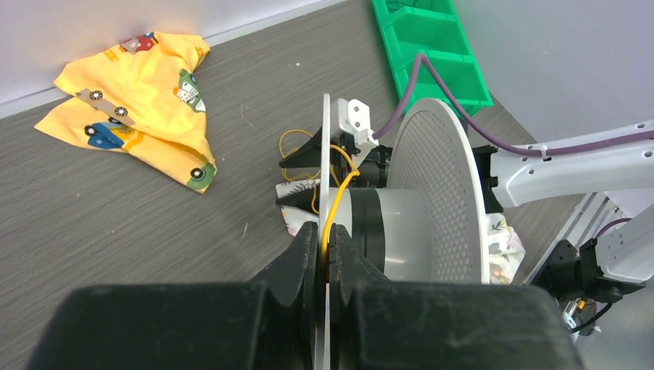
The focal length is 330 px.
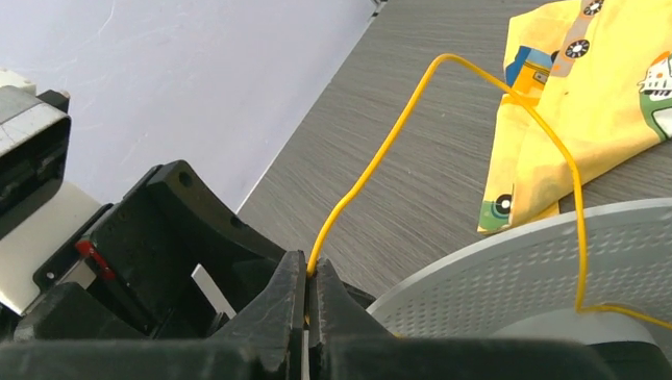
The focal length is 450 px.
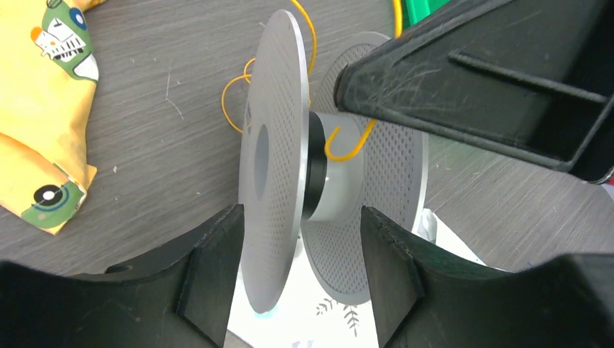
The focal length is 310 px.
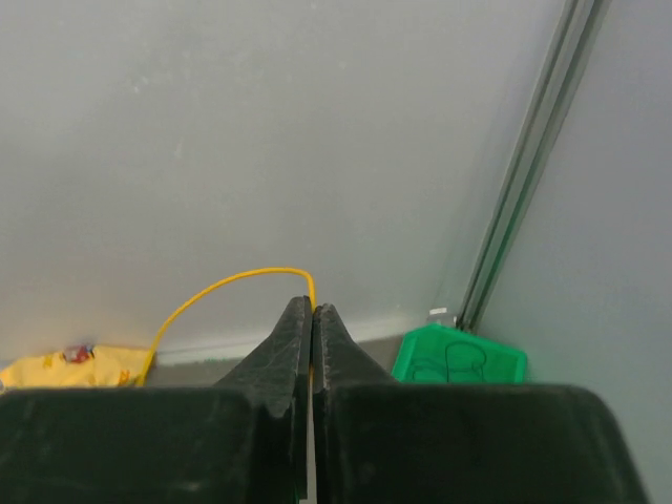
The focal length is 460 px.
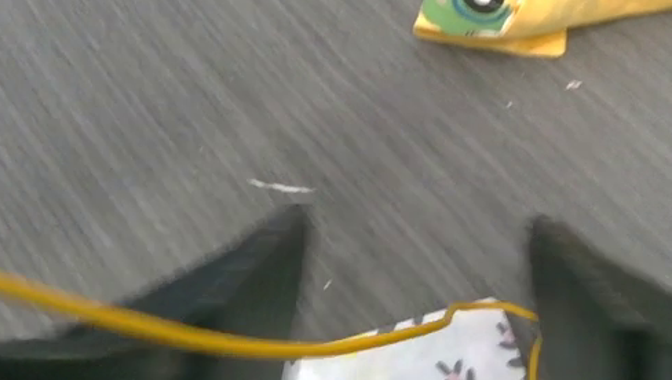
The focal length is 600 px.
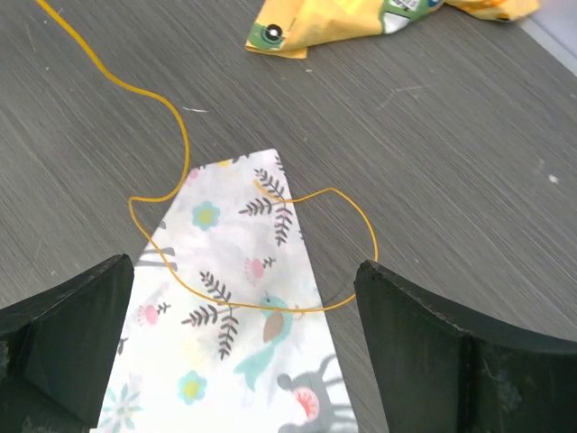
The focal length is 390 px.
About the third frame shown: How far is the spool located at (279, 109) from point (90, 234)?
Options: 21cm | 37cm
21cm
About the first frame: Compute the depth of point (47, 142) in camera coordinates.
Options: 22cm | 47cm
47cm
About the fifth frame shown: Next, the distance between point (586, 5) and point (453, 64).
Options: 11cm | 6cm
6cm
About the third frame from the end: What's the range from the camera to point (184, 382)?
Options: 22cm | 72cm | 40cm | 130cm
72cm
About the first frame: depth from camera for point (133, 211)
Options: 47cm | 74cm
47cm
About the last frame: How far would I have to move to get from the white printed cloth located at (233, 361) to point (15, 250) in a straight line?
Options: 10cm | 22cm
22cm
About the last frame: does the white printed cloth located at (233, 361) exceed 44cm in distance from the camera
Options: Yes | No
No
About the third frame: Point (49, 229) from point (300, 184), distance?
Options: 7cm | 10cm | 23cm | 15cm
23cm
